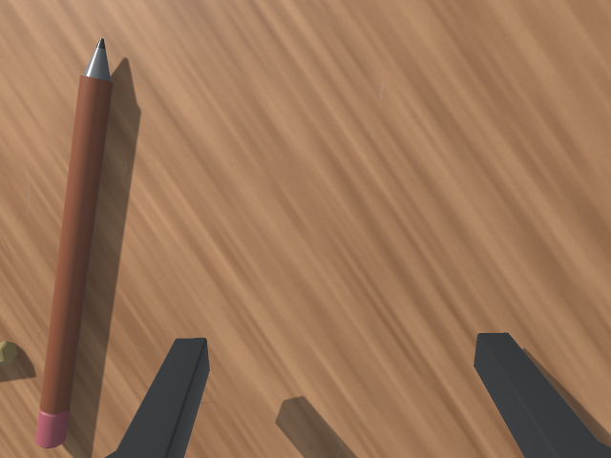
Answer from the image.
Question: Order the spot at (589, 165) and the spot at (253, 430) by distance to the camera: which is closest?
Answer: spot at (589, 165)

Question: What distance is the pen located at (74, 248) from the camera at, in centimetres?
Answer: 15.5

Question: Tell me if the spot at (37, 137) is nearer to the camera than 30 centimetres. (yes/no)
Answer: Yes

Question: What's farther from the viewpoint: the spot at (476, 263) or the spot at (129, 395)?
Answer: spot at (129, 395)

Question: Say the depth of the spot at (30, 241). I need it in centimetres.
Answer: 16.8

Question: The spot at (188, 83) is how far from the camera, in centimetres?
Answer: 15.0

Question: What's the straight distance from the spot at (589, 165) over to the spot at (188, 83), in centimetres?
Answer: 11.9

